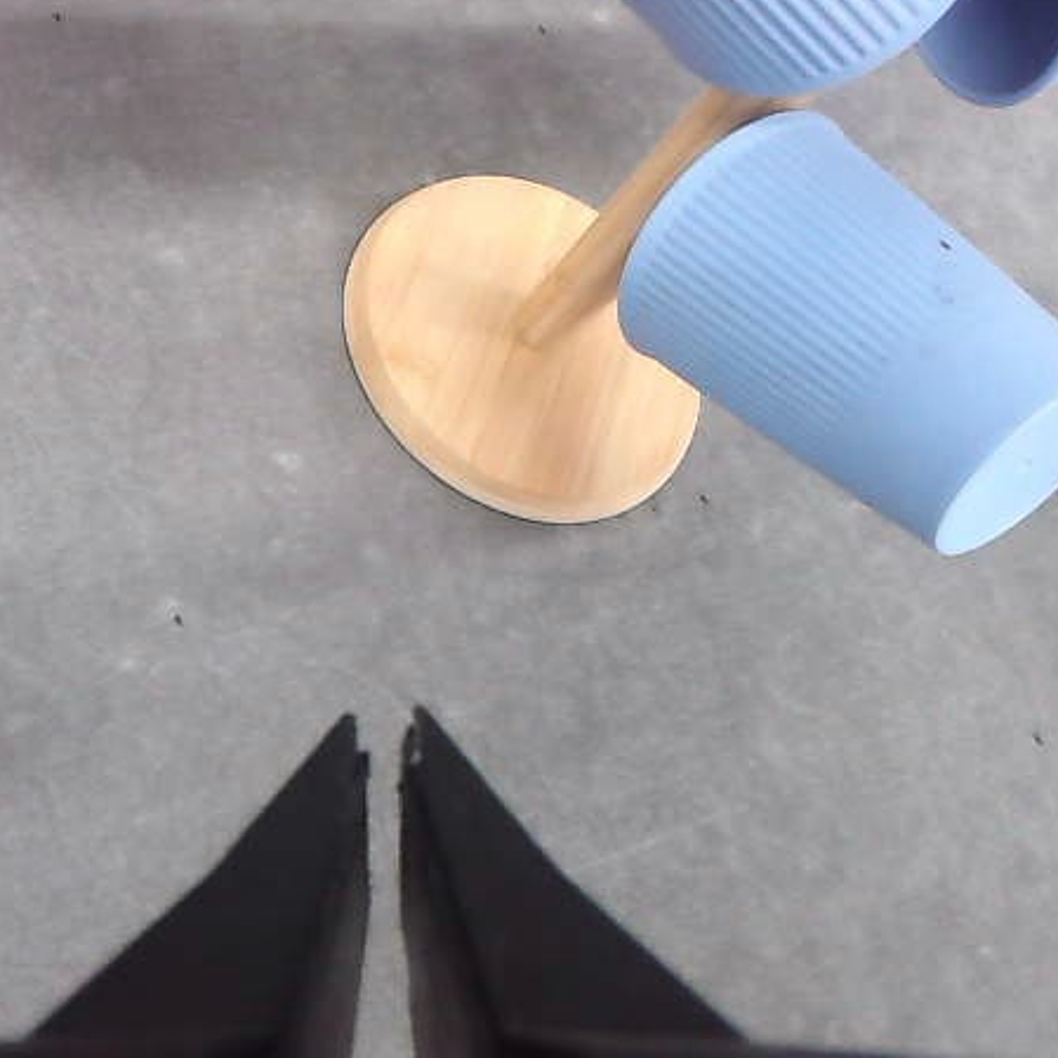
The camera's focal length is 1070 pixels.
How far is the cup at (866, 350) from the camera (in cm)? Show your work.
True size ≈ 12.0 cm
Edge pixels: (677, 185), (1040, 503)
Size in the image = √((1040 - 677)² + (503 - 185)²) = 483 px
Depth = focal length × true size / size in the image = 1070 × 12.0 / 483 = 26.6 cm
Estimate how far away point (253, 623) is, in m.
0.344
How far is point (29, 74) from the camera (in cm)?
40.2
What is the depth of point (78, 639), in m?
0.323
